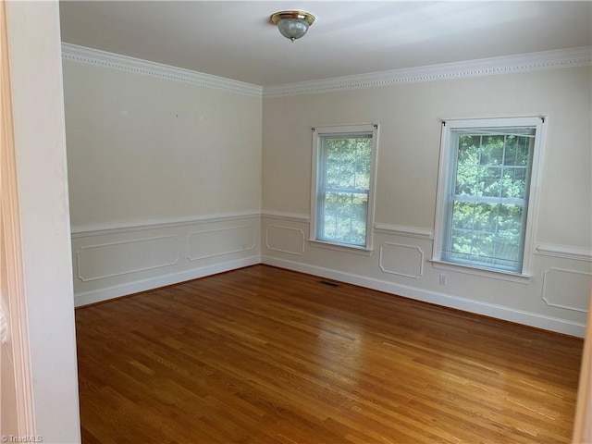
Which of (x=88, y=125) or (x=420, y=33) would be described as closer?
(x=420, y=33)

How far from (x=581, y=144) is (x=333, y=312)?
8.82ft

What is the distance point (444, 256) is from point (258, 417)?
2.81m

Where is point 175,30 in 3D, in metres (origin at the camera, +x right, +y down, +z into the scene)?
(-0.95, -1.51, 3.21)

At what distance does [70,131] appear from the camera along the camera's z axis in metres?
3.88

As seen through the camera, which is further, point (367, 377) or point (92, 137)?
point (92, 137)

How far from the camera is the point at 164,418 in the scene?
2.37 m

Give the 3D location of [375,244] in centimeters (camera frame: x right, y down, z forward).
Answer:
(94, 27, 485)

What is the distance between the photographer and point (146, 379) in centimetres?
278

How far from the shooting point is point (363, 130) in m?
4.80

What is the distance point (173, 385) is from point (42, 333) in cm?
162

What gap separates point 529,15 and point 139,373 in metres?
3.64

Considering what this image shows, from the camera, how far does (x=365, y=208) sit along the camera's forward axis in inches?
194

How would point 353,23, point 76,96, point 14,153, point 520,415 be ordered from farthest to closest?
point 76,96 → point 353,23 → point 520,415 → point 14,153

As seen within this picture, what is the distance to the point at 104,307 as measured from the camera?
4.10 m

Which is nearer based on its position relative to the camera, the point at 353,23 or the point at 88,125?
the point at 353,23

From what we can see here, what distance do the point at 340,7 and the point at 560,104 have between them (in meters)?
2.24

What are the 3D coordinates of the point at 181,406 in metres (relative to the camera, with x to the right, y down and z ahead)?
(-0.70, 1.13, 2.49)

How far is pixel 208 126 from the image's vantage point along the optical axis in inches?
199

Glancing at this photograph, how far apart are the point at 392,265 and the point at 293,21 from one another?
9.56 ft

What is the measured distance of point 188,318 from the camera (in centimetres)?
389

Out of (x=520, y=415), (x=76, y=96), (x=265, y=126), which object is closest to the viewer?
(x=520, y=415)

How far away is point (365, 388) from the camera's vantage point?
275cm
